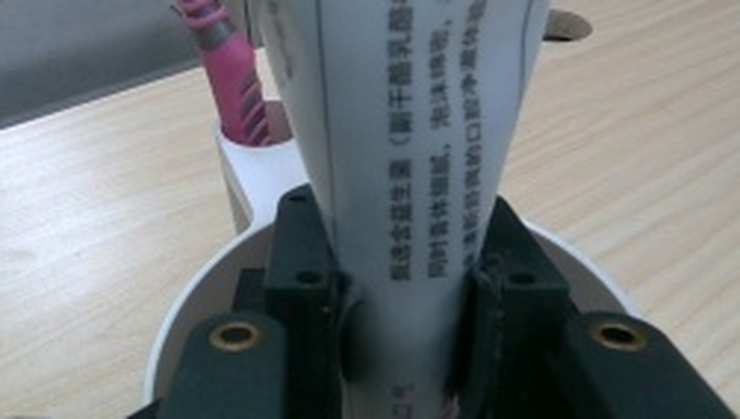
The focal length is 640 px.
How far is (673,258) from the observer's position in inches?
9.74

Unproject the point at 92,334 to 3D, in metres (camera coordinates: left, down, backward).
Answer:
(0.097, 0.044, -0.221)

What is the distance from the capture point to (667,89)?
340 millimetres

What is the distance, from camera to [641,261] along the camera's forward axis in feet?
0.806

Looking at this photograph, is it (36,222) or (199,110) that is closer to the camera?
(36,222)

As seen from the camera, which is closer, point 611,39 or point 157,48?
point 611,39

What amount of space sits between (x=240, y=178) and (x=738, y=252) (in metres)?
0.210

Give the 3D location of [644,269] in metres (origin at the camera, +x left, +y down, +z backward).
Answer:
(-0.101, 0.022, -0.242)

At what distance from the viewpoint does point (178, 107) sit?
33.6 cm

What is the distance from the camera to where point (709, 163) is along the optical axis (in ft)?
0.956

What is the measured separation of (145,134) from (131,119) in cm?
1.9

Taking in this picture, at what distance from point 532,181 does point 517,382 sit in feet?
0.723

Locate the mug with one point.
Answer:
[199,290]

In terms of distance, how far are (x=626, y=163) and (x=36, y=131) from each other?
289 mm

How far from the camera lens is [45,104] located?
1.583m

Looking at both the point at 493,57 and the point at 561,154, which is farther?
the point at 561,154

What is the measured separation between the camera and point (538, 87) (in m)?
0.344

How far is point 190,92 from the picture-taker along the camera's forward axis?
34.6cm
